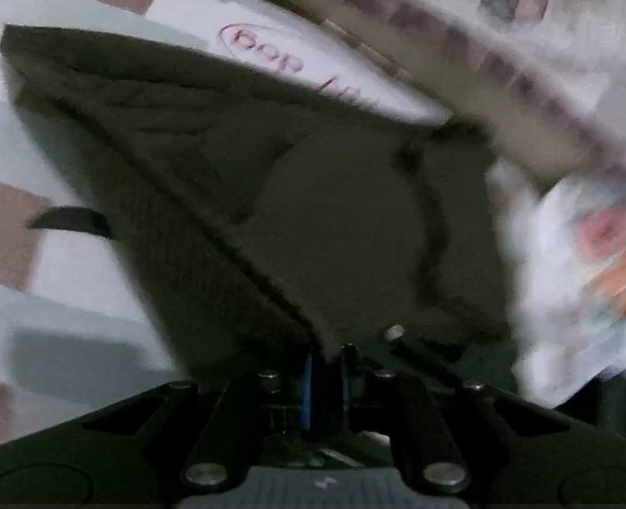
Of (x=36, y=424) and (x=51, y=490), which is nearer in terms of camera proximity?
(x=51, y=490)

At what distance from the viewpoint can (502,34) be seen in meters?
0.414

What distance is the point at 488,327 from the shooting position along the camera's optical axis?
1.445 ft

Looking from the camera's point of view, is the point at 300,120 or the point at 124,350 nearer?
the point at 124,350

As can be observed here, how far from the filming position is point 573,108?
18.75 inches

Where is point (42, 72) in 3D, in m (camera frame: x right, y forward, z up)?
(-0.194, 0.224, 0.132)

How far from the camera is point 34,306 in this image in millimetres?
204

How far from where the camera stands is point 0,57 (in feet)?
0.684

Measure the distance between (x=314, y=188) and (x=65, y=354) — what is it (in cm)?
23.7

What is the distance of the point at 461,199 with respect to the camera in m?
0.461

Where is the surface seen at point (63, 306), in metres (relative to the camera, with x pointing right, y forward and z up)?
(-0.153, 0.216, -0.030)

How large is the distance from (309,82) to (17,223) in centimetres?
30.2

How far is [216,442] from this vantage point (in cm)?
6.8

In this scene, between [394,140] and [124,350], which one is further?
[394,140]

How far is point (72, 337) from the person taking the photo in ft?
0.705

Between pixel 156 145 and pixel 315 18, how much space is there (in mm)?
287

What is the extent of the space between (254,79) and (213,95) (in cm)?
4.5

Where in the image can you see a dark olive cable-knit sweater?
[335, 209]
